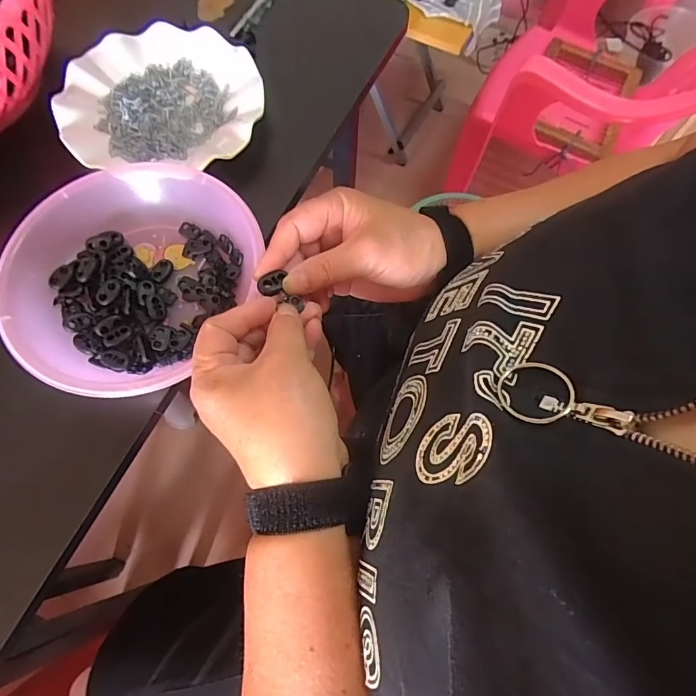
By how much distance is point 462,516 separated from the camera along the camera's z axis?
0.503 feet

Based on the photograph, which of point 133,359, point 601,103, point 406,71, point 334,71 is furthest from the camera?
point 406,71

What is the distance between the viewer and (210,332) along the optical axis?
0.828 ft

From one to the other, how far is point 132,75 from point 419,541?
0.48 metres

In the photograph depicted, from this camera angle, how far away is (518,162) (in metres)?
1.01

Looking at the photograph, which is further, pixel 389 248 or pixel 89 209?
pixel 89 209

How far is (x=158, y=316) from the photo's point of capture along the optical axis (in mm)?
339

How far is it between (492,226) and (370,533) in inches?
8.56

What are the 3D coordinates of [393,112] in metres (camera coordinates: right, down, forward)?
(0.141, -0.729, 1.348)

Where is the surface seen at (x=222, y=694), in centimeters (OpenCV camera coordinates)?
(-11.3, 31.0, 38.9)

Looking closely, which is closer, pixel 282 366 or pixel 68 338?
pixel 282 366

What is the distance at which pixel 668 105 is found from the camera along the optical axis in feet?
2.33

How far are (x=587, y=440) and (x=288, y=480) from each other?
127mm

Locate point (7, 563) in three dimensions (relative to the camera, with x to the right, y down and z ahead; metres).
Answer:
(-0.227, 0.144, 0.290)

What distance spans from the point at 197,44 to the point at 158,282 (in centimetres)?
25.4

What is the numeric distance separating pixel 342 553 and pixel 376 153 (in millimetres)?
1243

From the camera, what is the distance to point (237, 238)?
0.35 meters

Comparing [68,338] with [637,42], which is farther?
[637,42]

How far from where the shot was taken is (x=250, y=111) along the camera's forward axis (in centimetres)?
40.1

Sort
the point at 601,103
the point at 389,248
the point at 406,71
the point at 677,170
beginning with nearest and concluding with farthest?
1. the point at 677,170
2. the point at 389,248
3. the point at 601,103
4. the point at 406,71

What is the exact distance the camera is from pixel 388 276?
0.28 metres

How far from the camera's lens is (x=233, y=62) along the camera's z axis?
420mm
